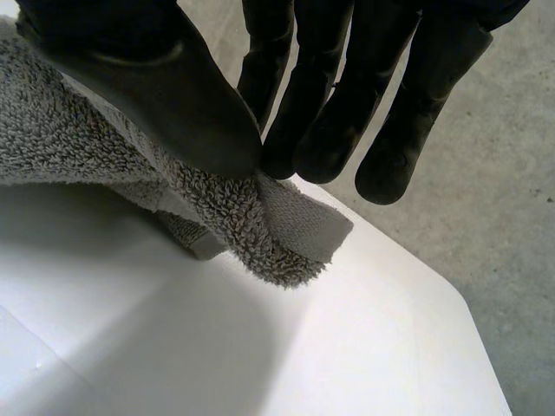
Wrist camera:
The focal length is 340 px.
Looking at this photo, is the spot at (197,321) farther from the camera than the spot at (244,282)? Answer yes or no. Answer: no
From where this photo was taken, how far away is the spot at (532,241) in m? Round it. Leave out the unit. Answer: 0.57
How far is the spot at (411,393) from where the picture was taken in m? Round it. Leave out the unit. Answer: 0.28
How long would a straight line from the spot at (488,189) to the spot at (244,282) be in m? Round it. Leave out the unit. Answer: 0.49
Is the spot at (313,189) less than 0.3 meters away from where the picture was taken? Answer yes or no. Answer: no
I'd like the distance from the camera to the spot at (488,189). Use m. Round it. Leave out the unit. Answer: 0.57
